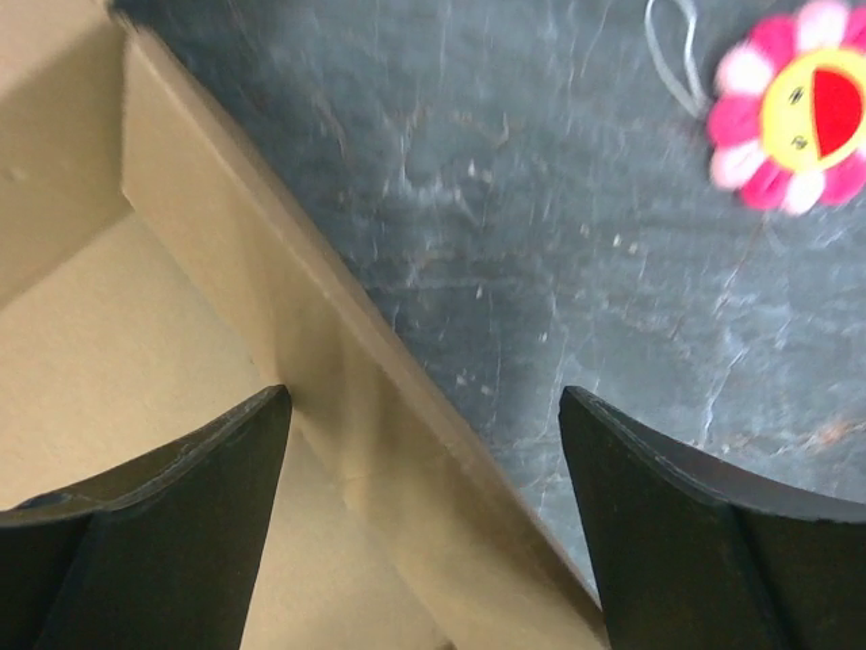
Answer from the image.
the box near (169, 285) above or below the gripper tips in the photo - above
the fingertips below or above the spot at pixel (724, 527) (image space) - above
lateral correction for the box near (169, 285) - 8 centimetres left
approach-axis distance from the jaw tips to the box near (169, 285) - 4 centimetres
